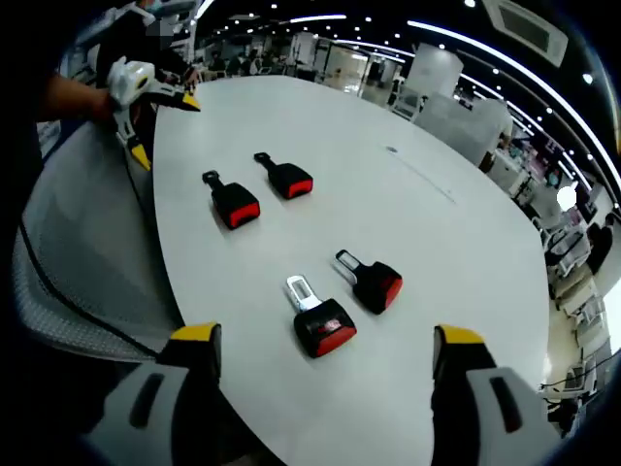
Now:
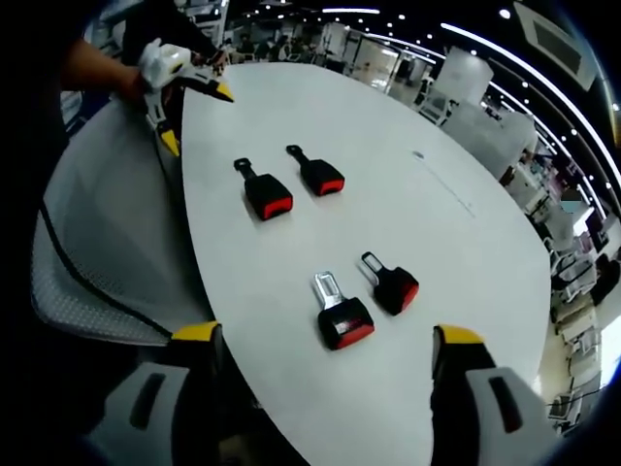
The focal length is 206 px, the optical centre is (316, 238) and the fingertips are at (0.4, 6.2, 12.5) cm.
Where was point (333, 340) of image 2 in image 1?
[312, 346]
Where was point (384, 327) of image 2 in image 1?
[368, 328]
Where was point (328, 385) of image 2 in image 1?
[310, 393]
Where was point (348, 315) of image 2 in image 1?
[325, 318]
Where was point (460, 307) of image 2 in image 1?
[450, 300]
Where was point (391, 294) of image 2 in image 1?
[371, 292]
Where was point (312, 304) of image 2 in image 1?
[287, 310]
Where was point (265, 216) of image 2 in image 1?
[232, 225]
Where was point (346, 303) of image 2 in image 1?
[322, 305]
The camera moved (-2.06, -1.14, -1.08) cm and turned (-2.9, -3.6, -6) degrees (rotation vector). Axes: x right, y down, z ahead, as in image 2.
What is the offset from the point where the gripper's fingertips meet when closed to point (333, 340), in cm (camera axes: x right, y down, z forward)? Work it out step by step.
In image 1: (312, 346)
Lens distortion: too large to triangulate
Estimated depth ≈ 18.9 cm
Right of the camera ≈ 1.7 cm
Down from the camera ≈ 10.3 cm
Offset = (right, down, depth) − fingertips = (1.7, 10.3, 18.9) − (0.4, 6.2, 12.5) = (1.3, 4.1, 6.4) cm
Is that point where the fingertips would close? no
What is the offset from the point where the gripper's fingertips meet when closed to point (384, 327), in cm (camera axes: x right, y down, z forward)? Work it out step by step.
In image 1: (368, 328)
Lens distortion: too large to triangulate
Estimated depth ≈ 22.1 cm
Right of the camera ≈ 8.2 cm
Down from the camera ≈ 10.7 cm
Offset = (right, down, depth) − fingertips = (8.2, 10.7, 22.1) − (0.4, 6.2, 12.5) = (7.8, 4.5, 9.6) cm
Is that point where the fingertips would close? no
